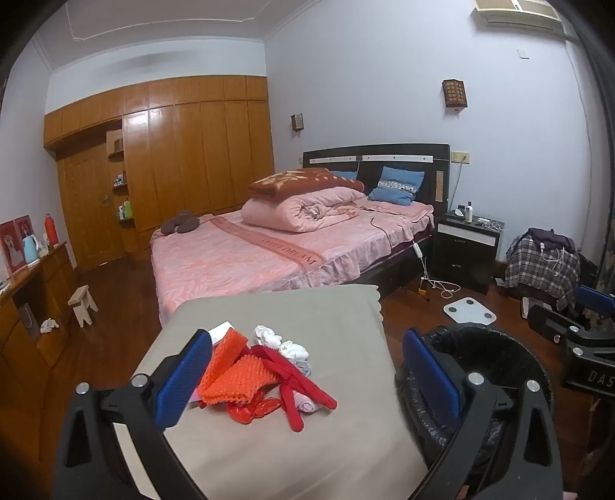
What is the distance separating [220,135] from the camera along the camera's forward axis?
2.922 m

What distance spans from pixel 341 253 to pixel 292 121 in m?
2.516

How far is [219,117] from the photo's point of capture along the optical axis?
2801 mm

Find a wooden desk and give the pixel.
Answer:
(34, 292)

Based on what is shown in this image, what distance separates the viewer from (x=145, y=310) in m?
1.618

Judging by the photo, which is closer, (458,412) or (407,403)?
(458,412)

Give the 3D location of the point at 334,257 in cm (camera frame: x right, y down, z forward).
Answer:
(13.0, -2.3, 112.8)

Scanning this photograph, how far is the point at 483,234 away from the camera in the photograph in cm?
121.3

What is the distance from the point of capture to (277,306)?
2.038 ft

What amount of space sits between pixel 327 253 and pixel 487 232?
3.536ft

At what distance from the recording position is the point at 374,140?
2053 mm

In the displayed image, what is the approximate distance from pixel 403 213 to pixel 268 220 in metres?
0.967

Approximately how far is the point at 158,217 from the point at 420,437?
11.259 ft

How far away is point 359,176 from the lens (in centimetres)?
228.9

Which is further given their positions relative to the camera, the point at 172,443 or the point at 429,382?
the point at 172,443

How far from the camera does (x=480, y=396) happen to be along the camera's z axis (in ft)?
0.178

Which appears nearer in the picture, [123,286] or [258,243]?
[258,243]

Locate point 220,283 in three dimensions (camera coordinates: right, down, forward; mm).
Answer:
(-347, 84, 897)

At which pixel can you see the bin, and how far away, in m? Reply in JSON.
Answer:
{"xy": [496, 354], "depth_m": 0.376}

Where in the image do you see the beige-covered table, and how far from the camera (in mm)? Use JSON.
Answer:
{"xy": [269, 461], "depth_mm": 244}
